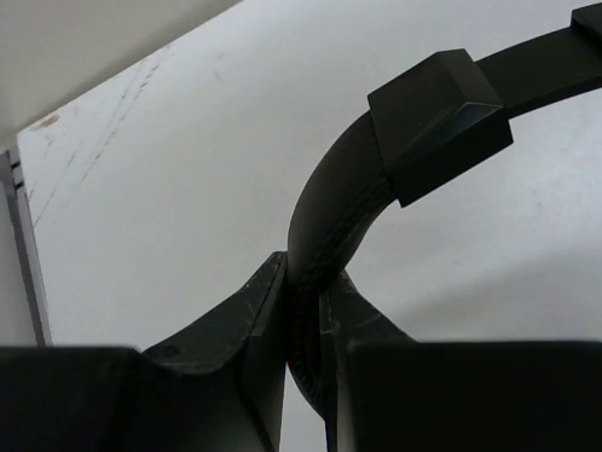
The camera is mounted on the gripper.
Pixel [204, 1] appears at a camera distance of 19.8 in.
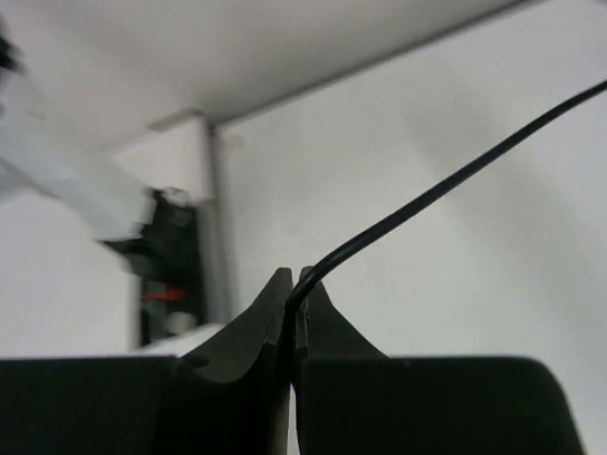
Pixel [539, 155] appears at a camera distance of 20.5 in.
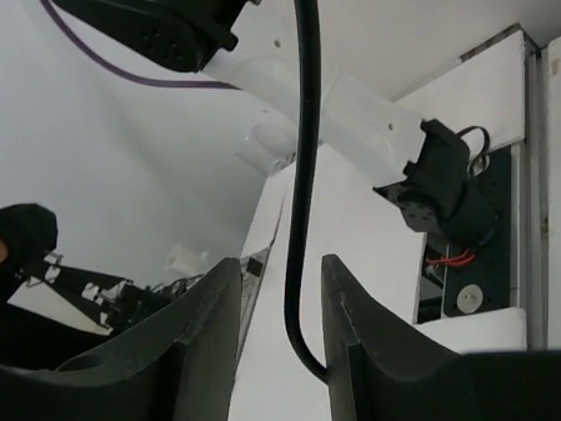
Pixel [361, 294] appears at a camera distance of 4.2 in.
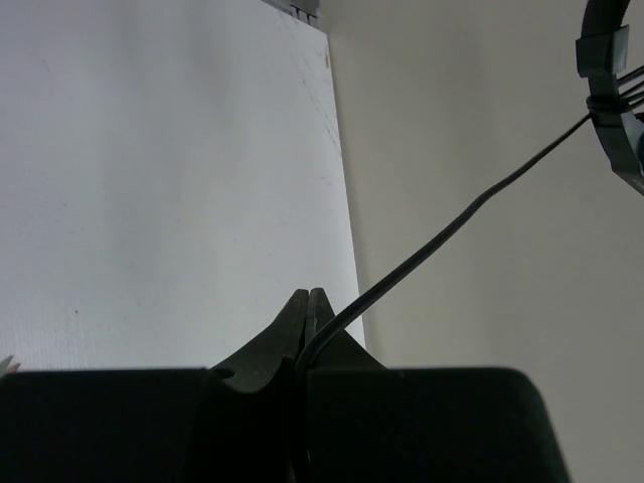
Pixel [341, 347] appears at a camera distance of 3.5 in.
